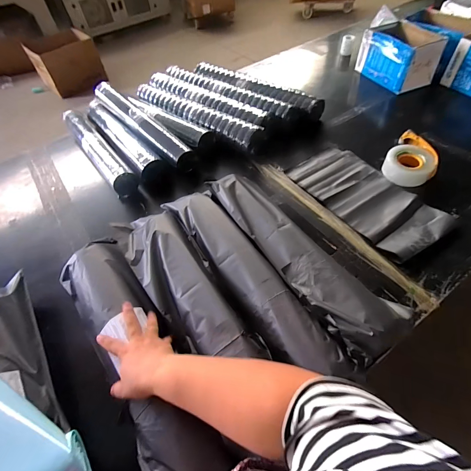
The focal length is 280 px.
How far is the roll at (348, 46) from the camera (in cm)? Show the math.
Edges: (349, 34), (344, 56)
Physical span ≈ 10.9 cm
Span in pixels = √((349 − 344)² + (56 − 34)²) = 23 px
Depth = focal length × physical span ÷ span in pixels = 280 × 10.9 ÷ 23 = 132.7 cm
